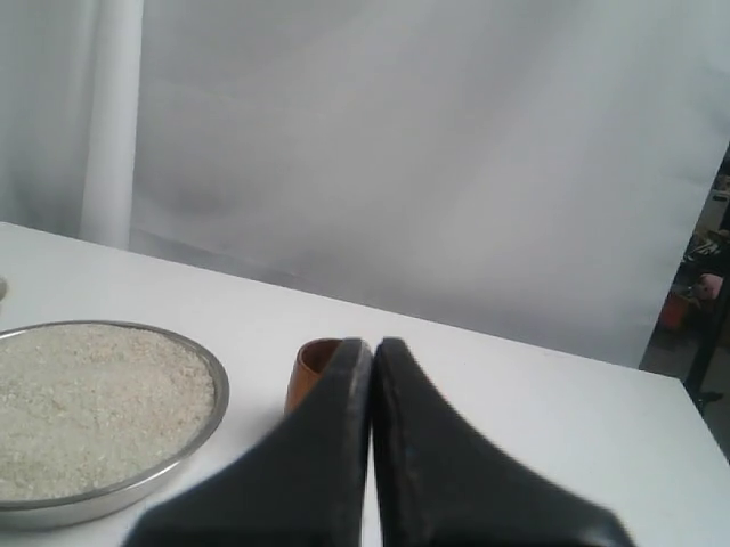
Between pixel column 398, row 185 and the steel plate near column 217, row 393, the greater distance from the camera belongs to pixel column 398, row 185.
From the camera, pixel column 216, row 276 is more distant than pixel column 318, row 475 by 27in.
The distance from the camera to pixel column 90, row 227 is 34in.
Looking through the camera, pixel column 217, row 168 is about 34in away.
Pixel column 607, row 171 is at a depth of 29in.
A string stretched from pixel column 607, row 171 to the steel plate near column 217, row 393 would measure 22in.
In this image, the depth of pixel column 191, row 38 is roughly 32in.
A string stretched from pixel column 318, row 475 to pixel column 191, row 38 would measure 34in.
